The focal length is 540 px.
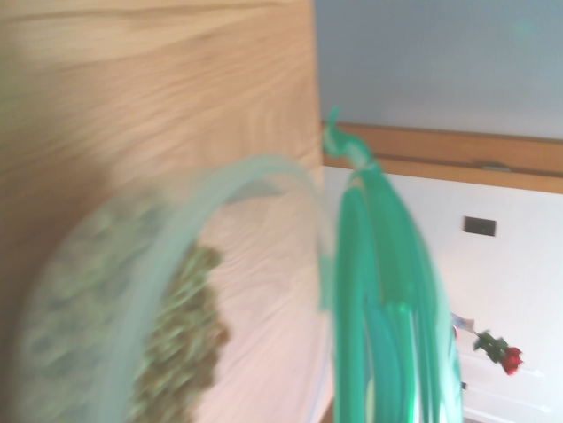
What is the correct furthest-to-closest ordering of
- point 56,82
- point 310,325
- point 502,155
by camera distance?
point 502,155, point 310,325, point 56,82

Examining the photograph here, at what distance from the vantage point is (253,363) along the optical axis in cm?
37.5

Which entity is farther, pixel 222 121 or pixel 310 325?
pixel 310 325

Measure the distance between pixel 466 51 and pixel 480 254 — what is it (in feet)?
2.451

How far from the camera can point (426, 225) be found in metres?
2.083

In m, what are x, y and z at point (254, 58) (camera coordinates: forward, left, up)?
(0.307, 0.015, 0.088)

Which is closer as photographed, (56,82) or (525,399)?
(56,82)

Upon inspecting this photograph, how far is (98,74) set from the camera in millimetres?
207

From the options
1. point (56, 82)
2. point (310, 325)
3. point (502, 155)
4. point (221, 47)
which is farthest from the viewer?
point (502, 155)

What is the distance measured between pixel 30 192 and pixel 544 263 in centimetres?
202.5

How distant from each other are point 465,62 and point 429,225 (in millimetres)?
625

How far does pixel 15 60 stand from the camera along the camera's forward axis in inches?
6.93

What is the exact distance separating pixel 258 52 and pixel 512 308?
79.77 inches

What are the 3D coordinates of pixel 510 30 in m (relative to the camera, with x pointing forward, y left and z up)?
(1.664, -0.704, 0.558)

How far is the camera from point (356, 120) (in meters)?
2.049

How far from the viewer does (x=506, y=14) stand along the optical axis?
5.410 feet

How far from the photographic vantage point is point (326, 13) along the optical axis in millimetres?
1915

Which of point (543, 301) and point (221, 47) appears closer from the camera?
point (221, 47)

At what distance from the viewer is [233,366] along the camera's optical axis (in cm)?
35.0

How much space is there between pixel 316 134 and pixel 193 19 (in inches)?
6.81

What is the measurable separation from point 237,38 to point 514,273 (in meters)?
1.953

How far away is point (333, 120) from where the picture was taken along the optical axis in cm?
209.4

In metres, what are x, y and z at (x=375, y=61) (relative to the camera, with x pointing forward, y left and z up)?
(1.909, -0.333, 0.532)
